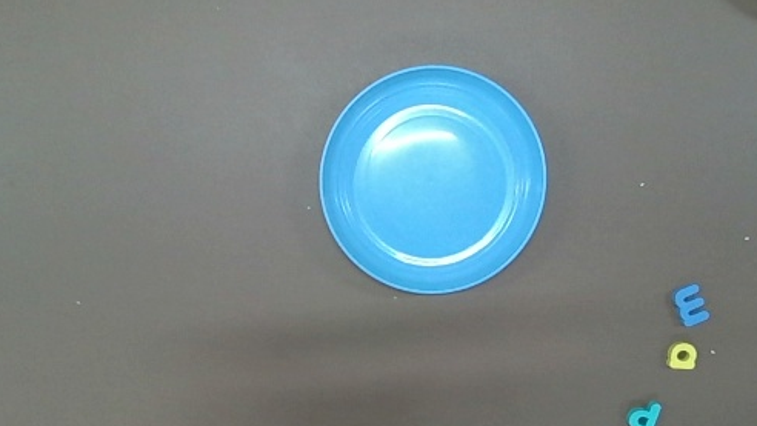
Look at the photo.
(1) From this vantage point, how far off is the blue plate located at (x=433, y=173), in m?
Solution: Roughly 0.536 metres.
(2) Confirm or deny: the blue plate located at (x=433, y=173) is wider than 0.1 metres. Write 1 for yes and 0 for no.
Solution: 1
